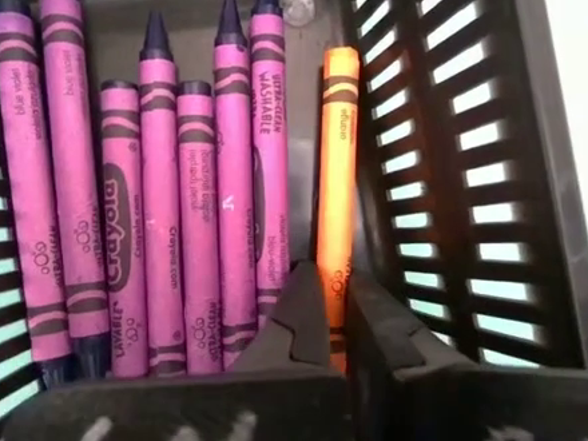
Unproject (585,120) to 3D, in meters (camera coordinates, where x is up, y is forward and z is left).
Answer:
(0.025, 0.108, -0.073)

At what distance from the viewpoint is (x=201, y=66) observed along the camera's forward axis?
12.1cm

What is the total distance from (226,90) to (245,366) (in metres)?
0.074

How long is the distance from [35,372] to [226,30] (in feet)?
0.335

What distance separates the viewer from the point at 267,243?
0.112 m

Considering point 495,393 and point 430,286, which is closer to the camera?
point 495,393

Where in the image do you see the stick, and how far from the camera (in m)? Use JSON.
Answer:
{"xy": [336, 265], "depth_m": 0.100}

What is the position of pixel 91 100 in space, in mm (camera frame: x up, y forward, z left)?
(34, 122, 57)

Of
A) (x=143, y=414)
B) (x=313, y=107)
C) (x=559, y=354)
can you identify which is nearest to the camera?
(x=143, y=414)

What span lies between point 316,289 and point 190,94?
0.060m

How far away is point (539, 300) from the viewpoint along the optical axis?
0.068 meters

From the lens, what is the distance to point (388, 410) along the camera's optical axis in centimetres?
6.5

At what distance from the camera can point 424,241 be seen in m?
0.101

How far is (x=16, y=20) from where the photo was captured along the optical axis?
0.352ft

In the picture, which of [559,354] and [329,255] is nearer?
[559,354]

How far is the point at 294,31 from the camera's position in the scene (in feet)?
0.402

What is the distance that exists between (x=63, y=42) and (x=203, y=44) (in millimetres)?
36

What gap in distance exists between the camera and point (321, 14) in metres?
0.122
